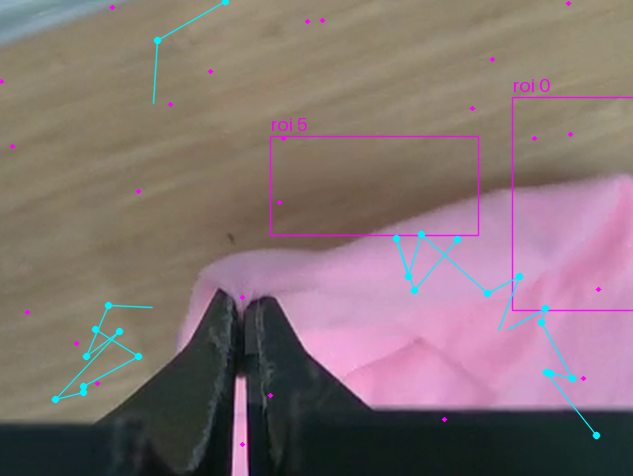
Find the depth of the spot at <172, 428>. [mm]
It's roughly 80 mm from the lens.
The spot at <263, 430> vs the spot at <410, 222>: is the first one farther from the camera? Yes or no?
No
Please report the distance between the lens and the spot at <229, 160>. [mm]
275 mm from the camera.
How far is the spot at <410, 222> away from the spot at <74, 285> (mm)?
roughly 134 mm
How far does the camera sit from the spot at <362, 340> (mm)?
It's about 271 mm away.
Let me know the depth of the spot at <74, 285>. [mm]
Approximately 274 mm.
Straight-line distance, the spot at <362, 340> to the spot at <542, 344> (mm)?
Approximately 70 mm.
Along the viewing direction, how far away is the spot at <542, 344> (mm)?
Estimated at 278 mm.
